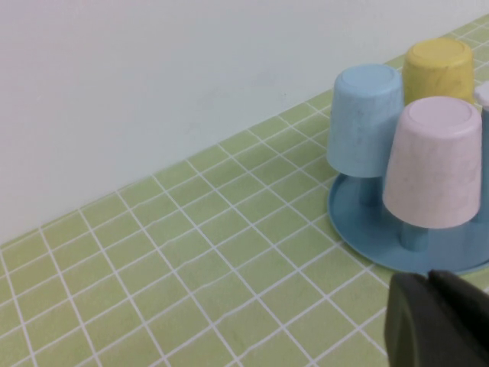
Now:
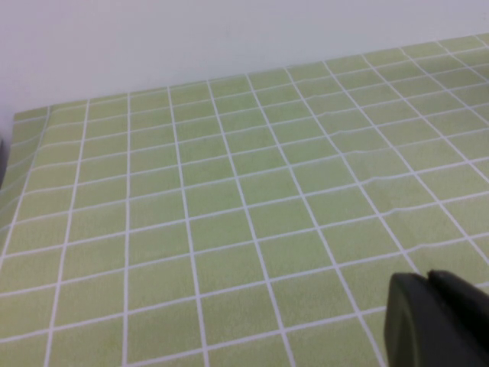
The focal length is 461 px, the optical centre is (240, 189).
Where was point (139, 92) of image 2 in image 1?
out of view
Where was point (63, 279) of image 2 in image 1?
out of view
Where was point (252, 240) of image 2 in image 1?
out of view
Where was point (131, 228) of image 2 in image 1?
out of view
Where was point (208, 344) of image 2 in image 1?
out of view
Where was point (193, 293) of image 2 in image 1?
out of view
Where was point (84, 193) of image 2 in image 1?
out of view
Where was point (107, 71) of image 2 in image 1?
out of view
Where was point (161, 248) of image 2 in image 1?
out of view
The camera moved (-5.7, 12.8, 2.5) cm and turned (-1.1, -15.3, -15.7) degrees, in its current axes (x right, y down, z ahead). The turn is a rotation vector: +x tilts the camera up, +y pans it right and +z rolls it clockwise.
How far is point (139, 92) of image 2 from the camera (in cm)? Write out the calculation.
Same point in image 1: out of view, so can't triangulate
Depth by eye ≈ 60.5 cm
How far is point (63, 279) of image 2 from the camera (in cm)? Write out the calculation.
Same point in image 1: out of view, so can't triangulate
Depth by eye ≈ 36.7 cm
